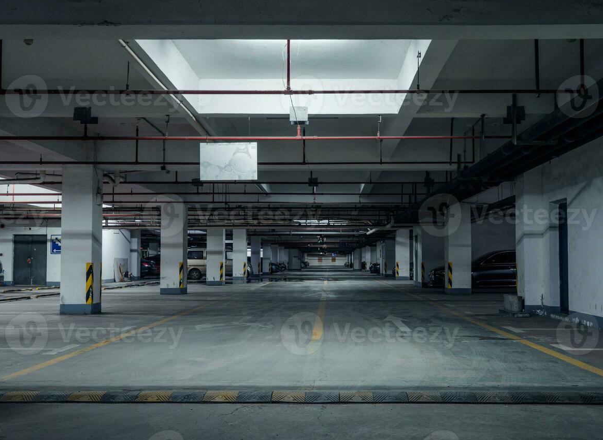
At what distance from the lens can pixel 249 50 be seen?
7523 millimetres

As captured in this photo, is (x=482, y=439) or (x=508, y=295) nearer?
(x=482, y=439)

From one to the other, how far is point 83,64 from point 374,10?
515 cm

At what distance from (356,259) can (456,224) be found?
55684 mm

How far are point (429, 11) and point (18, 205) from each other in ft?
68.1

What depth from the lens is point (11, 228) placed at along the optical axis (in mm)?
26299

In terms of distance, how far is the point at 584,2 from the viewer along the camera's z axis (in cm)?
480

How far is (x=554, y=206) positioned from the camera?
11.8 meters

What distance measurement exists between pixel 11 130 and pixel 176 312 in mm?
5594

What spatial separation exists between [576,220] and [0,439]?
414 inches

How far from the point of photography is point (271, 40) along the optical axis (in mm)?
7233

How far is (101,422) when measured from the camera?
4.09 m

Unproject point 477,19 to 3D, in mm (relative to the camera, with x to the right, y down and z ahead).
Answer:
(1647, -1878, 4837)

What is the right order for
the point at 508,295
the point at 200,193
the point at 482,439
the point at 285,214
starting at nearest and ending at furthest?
the point at 482,439 → the point at 508,295 → the point at 200,193 → the point at 285,214

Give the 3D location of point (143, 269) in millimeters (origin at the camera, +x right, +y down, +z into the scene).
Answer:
(-11550, 3619, 37475)

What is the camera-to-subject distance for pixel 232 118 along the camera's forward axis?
37.2ft

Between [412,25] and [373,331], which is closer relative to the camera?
[412,25]

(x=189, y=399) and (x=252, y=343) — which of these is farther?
(x=252, y=343)

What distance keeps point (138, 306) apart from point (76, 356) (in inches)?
319

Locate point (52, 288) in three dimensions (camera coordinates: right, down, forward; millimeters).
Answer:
(-11418, 3147, 23512)

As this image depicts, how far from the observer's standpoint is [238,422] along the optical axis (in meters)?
4.07

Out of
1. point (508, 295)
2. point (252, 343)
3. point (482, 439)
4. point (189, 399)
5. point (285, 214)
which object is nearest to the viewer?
point (482, 439)

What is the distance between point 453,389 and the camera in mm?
5005
